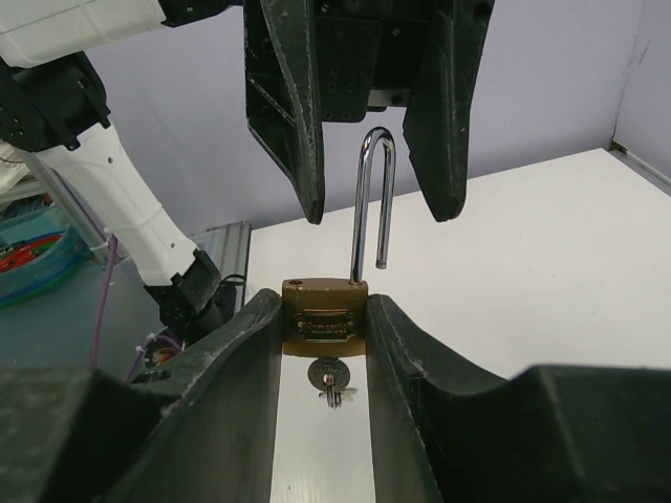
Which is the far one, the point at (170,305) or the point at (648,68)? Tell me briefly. Farther: the point at (648,68)
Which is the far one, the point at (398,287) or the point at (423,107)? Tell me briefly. Farther: the point at (398,287)
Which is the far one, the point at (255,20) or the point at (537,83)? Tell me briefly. Farther: the point at (537,83)
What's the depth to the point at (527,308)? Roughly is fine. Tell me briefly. Around 540 millimeters.
